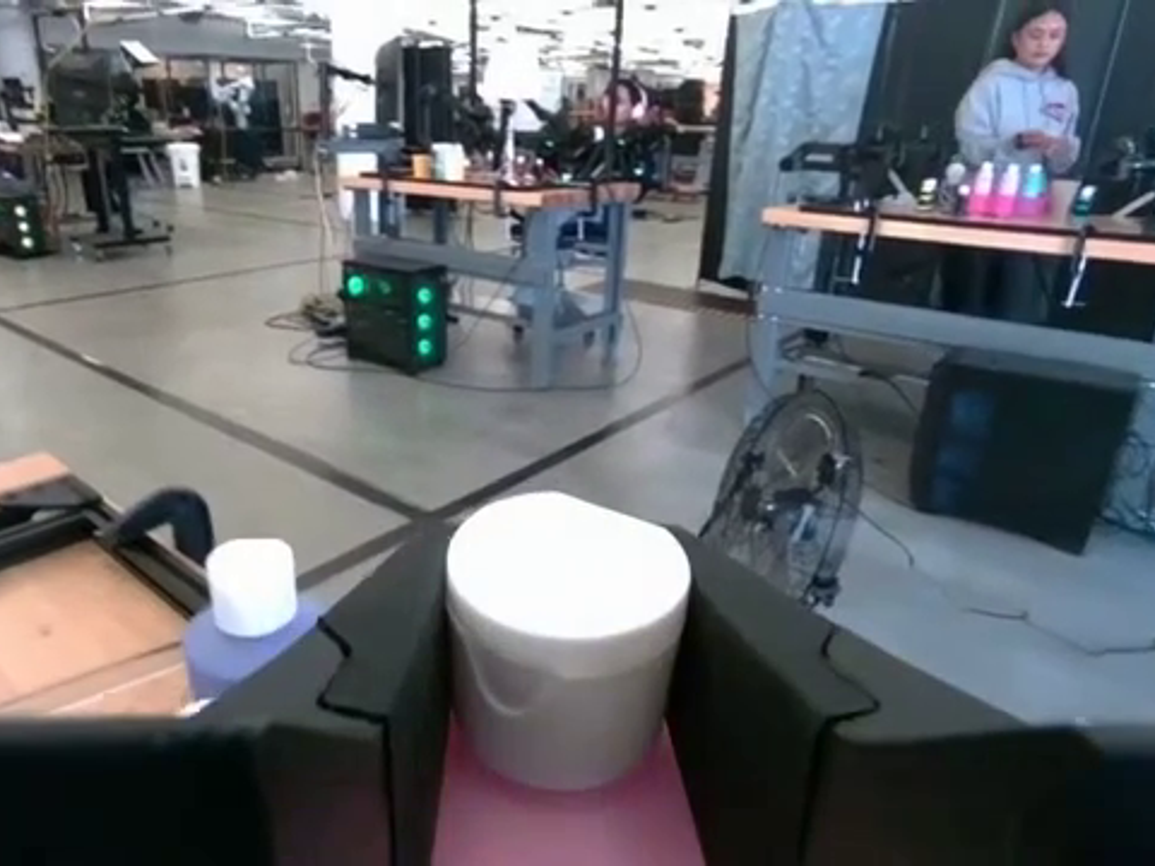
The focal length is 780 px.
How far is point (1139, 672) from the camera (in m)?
1.70
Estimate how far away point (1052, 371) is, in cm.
214.7
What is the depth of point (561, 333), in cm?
345.6
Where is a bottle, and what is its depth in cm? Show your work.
Pixel: (256, 621)
Edges: (184, 642), (295, 574)
Size in the image = √((295 - 184)² + (642 - 574)²) = 130 px
Actual size ≈ 4.5 cm
Depth = focal length · actual size / size in the image = 780 · 4.5 / 130 = 27.0 cm
